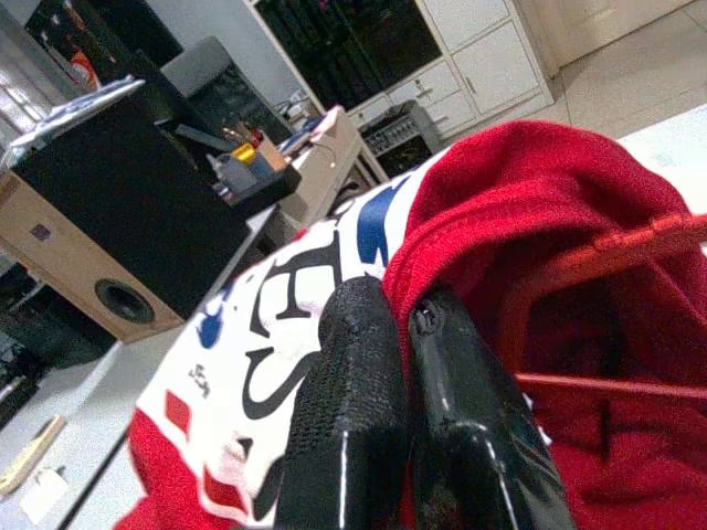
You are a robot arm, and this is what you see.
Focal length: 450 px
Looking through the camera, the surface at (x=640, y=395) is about 112 mm away.
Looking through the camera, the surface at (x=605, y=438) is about 125 mm away.
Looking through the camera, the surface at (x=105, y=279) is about 793 mm away.
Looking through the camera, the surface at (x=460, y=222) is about 88 mm away.
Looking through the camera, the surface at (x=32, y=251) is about 769 mm away.
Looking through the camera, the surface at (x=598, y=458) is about 126 mm away.
